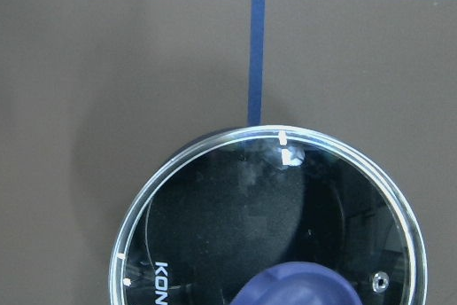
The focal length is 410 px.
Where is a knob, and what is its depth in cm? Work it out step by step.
Position in the image: (298, 301)
Edges: (236, 296), (359, 296)
Apparent size = 359 − 236 = 123 px
True size ≈ 5.4 cm
Depth = focal length × true size / apparent size = 410 × 5.4 / 123 = 18.0 cm
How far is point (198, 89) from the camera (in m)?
0.309
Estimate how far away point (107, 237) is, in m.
0.315
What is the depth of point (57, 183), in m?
0.312
